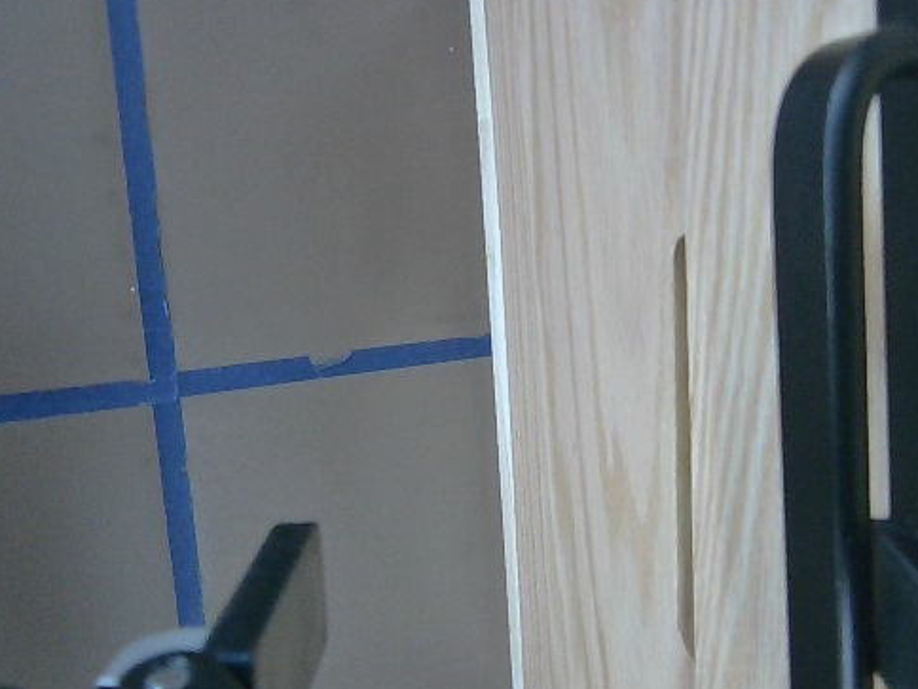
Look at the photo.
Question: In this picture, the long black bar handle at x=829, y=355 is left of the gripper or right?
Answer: right

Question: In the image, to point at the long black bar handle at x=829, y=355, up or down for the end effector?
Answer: up

